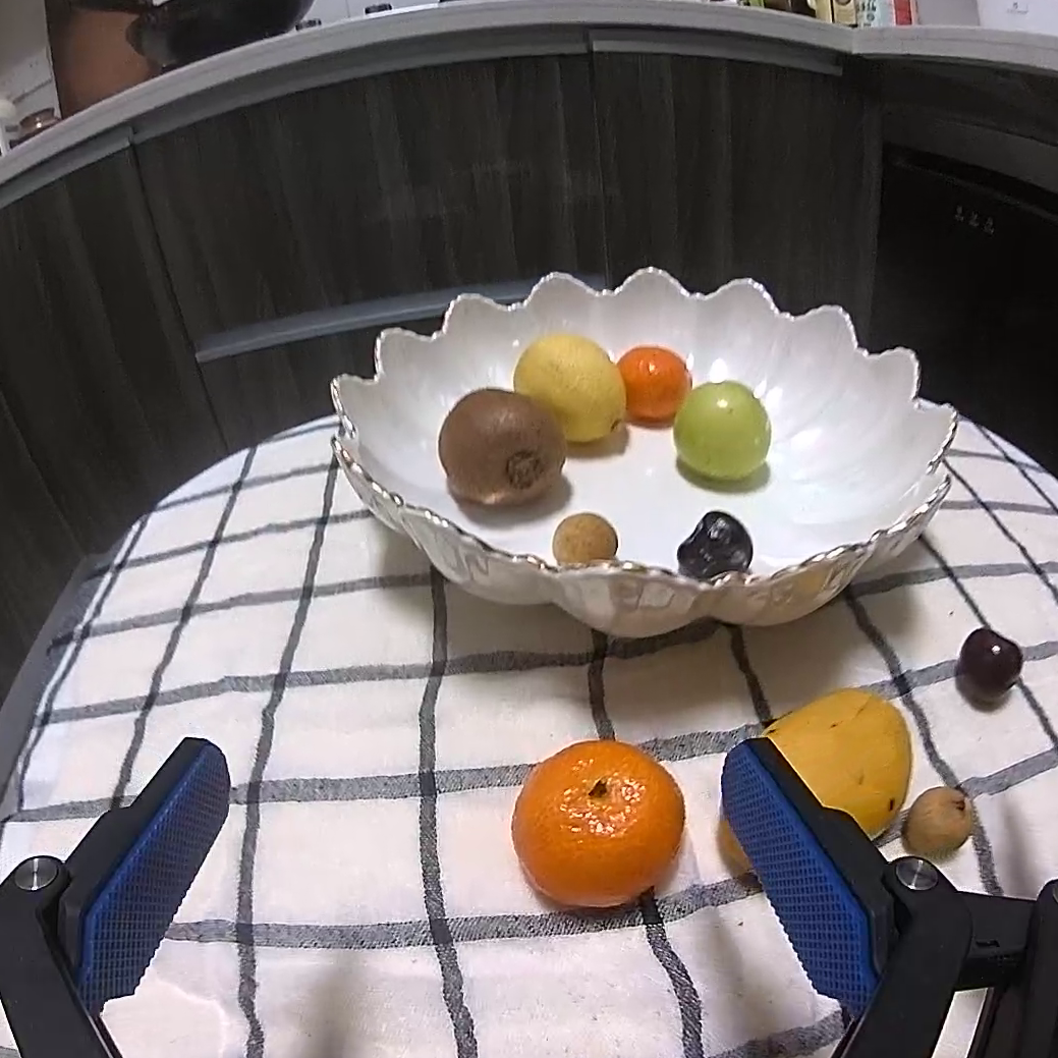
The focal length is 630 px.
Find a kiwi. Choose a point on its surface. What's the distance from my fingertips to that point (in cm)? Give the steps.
Where the fingertips would meet: pixel (474, 731), depth ≈ 13.1 cm
Kiwi: pixel (502, 445), depth ≈ 26.4 cm
Ahead = object depth − fingertip depth = 26.4 − 13.1 = 13.3 cm
Right of the fingertips ≈ 1.2 cm
Down from the fingertips ≈ -8.7 cm
Total distance = √(ahead² + right² + down²) = √(13.3² + 1.2² + (-8.7)²) = 15.9 cm
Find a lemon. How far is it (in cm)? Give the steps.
Pixel: (569, 385)
Edge pixels: (531, 342), (617, 428)
Span in pixels = √((617 − 531)² + (428 − 342)²) = 122 px
Physical span ≈ 6.2 cm
Distance = focal length × physical span / span in pixels = 630 × 6.2 / 122 = 32.0 cm
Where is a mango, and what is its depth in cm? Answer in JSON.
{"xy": [848, 758], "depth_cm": 14.8}
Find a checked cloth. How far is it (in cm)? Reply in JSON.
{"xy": [382, 994], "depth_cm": 14.5}
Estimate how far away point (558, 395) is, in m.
0.299
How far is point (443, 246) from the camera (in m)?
0.735
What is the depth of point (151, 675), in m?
0.250
